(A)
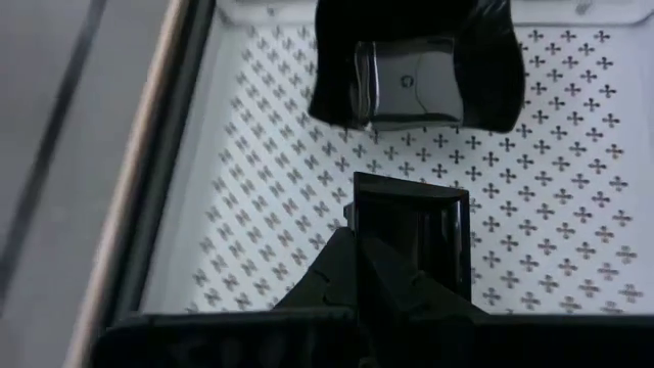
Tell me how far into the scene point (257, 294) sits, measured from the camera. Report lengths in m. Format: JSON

{"result_m": 0.158}

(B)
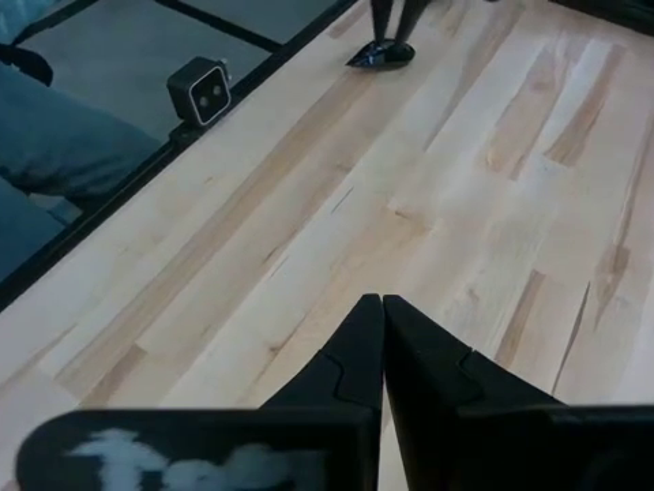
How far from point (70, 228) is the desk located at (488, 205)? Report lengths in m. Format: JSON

{"result_m": 0.350}

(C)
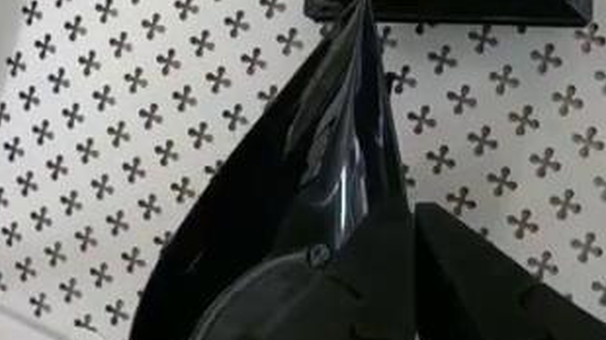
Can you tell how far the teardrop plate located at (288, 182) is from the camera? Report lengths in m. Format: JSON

{"result_m": 0.128}

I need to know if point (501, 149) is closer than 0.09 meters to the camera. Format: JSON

{"result": false}

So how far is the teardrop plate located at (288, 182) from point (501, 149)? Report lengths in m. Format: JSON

{"result_m": 0.058}

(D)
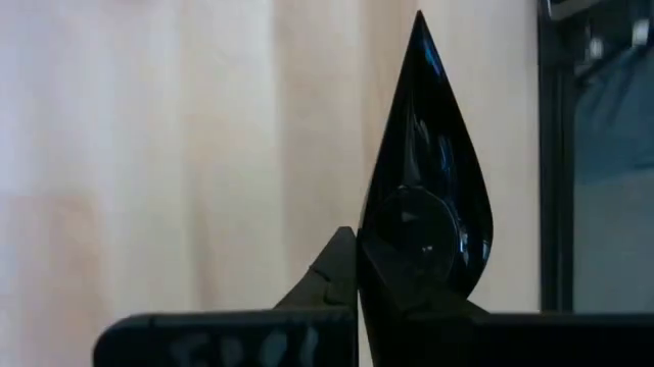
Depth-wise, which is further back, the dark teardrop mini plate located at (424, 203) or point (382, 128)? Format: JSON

{"result": "point (382, 128)"}

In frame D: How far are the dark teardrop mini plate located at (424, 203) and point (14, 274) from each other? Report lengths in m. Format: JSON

{"result_m": 0.191}

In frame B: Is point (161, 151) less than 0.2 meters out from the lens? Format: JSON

{"result": false}

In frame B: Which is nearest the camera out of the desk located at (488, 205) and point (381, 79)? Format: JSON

{"result": "desk located at (488, 205)"}

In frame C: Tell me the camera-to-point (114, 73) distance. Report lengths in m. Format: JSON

{"result_m": 0.184}

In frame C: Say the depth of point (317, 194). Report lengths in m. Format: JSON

{"result_m": 0.126}

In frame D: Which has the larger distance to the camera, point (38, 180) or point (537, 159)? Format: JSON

{"result": "point (537, 159)"}

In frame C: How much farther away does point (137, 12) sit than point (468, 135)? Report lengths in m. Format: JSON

{"result_m": 0.024}

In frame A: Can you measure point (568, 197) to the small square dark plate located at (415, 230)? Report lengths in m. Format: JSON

{"result_m": 0.080}

